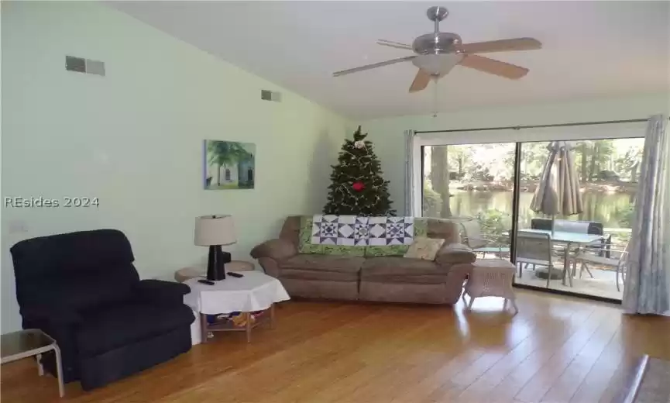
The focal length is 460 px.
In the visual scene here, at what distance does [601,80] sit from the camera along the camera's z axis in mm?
4492

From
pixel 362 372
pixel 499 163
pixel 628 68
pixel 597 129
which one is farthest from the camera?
pixel 499 163

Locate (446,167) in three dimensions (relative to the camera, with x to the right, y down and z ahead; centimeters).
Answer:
(159, -48, 649)

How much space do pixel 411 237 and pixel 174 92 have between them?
10.2ft

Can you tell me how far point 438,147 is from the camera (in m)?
6.51

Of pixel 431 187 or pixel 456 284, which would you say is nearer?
pixel 456 284

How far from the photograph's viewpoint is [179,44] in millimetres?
4652

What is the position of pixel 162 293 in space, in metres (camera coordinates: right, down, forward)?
(-1.36, 0.72, 3.59)

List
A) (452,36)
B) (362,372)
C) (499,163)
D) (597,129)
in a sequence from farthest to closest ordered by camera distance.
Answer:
(499,163) > (597,129) > (362,372) > (452,36)

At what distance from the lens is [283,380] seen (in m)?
3.25

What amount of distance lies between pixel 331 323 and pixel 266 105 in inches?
109

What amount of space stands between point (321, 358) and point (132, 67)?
124 inches

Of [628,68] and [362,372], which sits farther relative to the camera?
[628,68]

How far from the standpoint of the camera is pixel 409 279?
4816mm

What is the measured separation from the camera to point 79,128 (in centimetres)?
395

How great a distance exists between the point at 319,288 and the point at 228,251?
1182 mm

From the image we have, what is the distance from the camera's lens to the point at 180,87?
4.71m

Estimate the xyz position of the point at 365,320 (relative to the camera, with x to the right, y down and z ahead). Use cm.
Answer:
(30, 118, 452)

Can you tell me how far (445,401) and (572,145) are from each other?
12.8 feet

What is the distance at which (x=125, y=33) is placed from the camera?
4215 millimetres

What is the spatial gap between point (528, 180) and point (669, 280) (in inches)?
72.3

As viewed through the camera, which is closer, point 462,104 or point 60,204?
point 60,204

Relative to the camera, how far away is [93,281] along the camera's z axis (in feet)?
11.7
